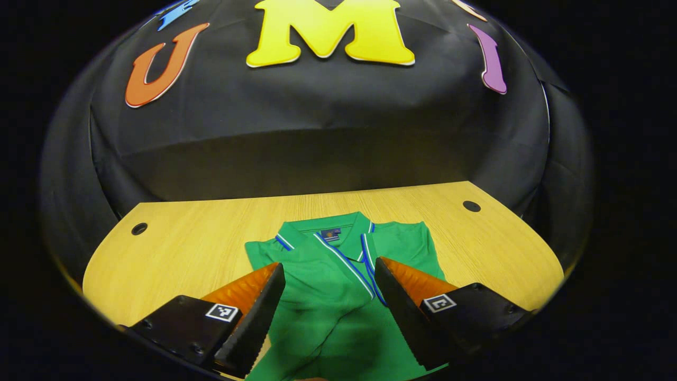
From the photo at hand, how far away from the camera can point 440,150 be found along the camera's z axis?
349 mm

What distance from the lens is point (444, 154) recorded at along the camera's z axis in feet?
1.17

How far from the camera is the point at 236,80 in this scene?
7.92 inches

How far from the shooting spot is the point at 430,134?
1.075 ft

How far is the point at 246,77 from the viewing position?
0.20 m

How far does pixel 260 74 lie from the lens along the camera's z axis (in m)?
0.21
